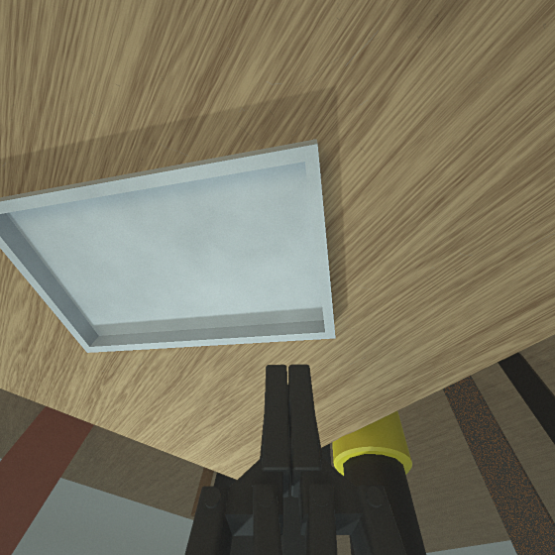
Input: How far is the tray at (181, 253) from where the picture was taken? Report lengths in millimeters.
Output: 198 mm
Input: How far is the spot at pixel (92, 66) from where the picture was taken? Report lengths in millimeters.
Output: 142 mm
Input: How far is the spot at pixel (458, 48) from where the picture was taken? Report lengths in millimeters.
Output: 125 mm
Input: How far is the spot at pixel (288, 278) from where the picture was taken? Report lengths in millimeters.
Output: 203 mm
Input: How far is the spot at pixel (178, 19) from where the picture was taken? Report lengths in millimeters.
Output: 128 mm
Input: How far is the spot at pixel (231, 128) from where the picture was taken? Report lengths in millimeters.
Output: 152 mm
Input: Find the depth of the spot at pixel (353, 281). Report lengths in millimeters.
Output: 203 mm
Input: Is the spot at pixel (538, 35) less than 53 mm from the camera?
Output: nope
